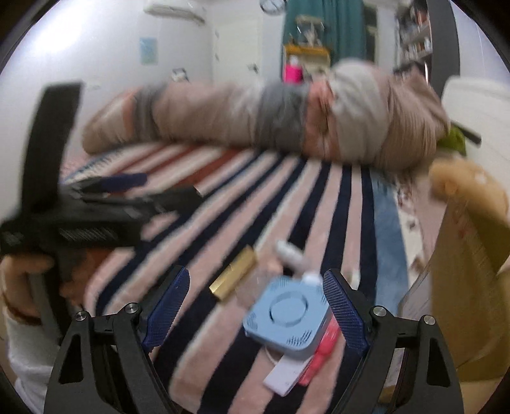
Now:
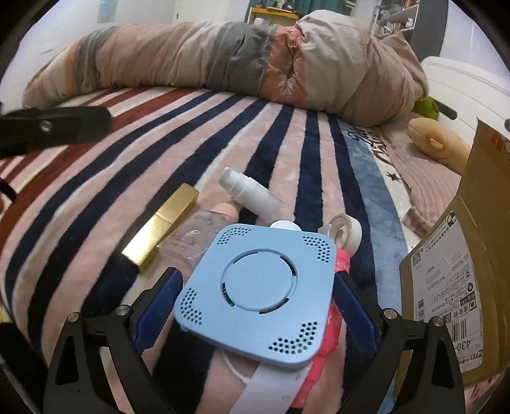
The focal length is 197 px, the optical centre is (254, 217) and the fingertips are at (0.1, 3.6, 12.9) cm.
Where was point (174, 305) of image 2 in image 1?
[243, 320]
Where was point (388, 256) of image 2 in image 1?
[389, 297]
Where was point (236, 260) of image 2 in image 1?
[279, 298]
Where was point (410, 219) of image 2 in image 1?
[416, 265]
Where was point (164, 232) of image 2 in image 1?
[238, 280]
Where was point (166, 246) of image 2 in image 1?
[239, 288]
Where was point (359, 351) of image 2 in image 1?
[351, 352]
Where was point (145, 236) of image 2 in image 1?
[225, 280]
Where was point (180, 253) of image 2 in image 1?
[248, 293]
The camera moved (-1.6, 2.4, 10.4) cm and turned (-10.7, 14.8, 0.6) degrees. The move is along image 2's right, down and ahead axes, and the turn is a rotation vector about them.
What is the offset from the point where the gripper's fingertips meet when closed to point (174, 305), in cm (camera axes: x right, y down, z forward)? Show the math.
Match in image 1: (243, 320)
Lens distortion: too large to triangulate
Depth: about 9.7 cm
Right of the camera: about -4.5 cm
Down from the camera: about 5.0 cm
Offset = (right, down, depth) - fingertips = (-4.5, 5.0, 9.7) - (0.1, 3.6, 12.9) = (-4.6, 1.4, -3.2) cm
Would closing now pinch that exact spot? maybe
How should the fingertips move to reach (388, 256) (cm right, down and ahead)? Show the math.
Match in image 1: (389, 297)
Lens distortion: too large to triangulate
Depth: about 18.2 cm
Right of the camera: about 15.1 cm
Down from the camera: about 4.4 cm
Offset = (right, down, depth) - fingertips = (15.1, 4.4, 18.2) - (0.1, 3.6, 12.9) = (15.0, 0.8, 5.3) cm
Would closing now pinch that exact spot? no
